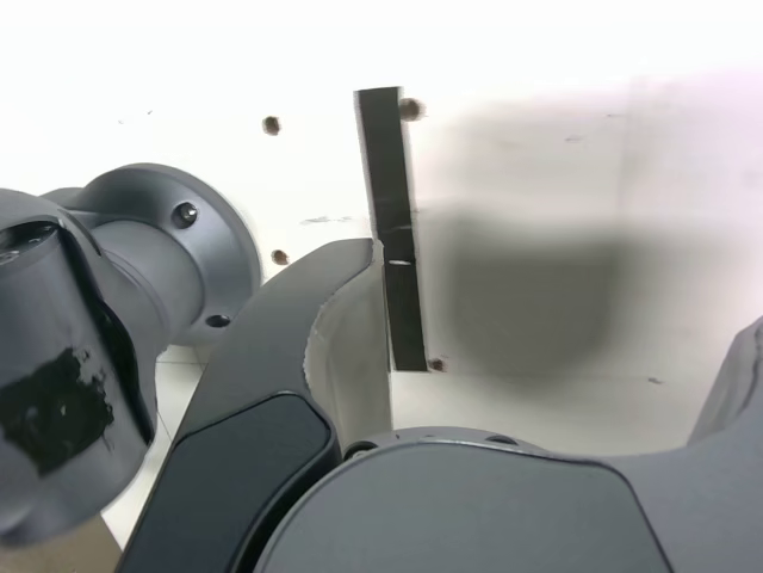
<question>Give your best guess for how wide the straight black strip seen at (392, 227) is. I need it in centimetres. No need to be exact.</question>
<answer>~2 centimetres.</answer>
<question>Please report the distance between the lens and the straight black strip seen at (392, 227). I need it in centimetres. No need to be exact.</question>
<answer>~23 centimetres.</answer>
